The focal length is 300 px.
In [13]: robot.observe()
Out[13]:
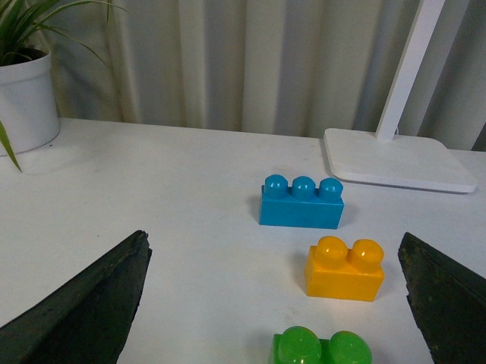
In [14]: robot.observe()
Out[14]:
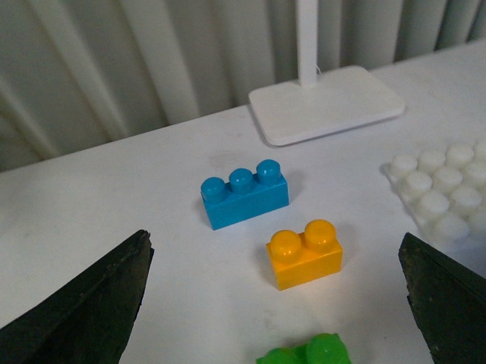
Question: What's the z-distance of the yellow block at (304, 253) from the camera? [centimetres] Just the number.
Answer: 27

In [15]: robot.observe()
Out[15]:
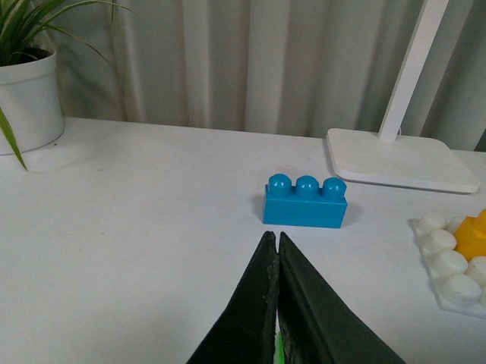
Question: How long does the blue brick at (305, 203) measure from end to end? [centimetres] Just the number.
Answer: 10

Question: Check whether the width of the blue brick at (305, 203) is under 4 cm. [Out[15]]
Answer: no

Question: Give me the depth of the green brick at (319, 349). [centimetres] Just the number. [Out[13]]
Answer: 19

